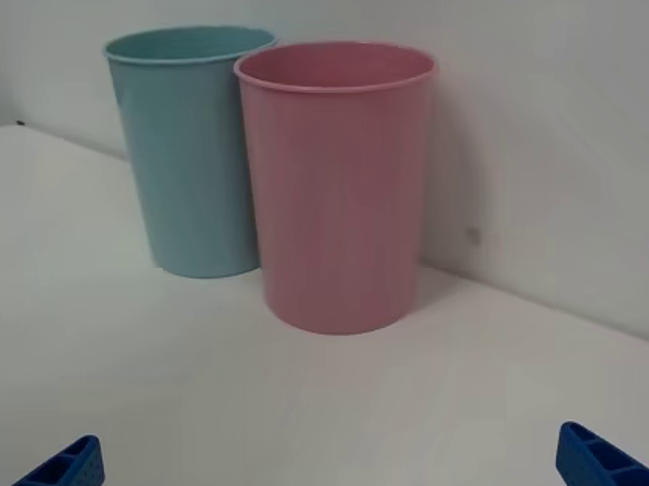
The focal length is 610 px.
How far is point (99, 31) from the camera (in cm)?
81.5
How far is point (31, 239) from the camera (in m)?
0.72
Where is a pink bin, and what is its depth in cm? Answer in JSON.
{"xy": [336, 158], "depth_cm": 46.2}
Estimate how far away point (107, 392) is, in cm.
49.3
